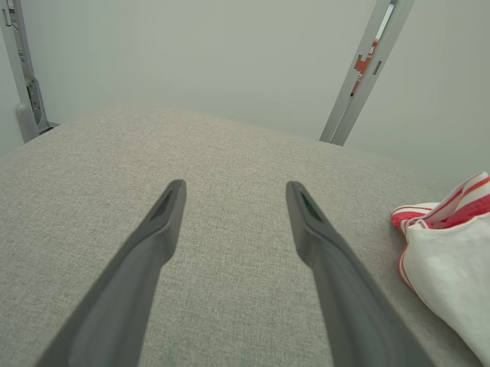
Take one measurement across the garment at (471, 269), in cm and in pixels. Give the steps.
Physical size ≈ 13.1 cm
Opposite edges: (471, 177), (471, 349)
Size in the image = 349 - 177 = 172 px
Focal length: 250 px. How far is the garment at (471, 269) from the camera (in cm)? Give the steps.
Depth = focal length × physical size / size in the image = 250 × 13.1 / 172 = 19.0 cm
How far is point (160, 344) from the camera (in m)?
0.162
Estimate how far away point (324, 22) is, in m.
0.604
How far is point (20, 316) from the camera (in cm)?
16.0
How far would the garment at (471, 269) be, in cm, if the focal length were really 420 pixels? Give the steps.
Depth = focal length × physical size / size in the image = 420 × 13.1 / 172 = 32.0 cm
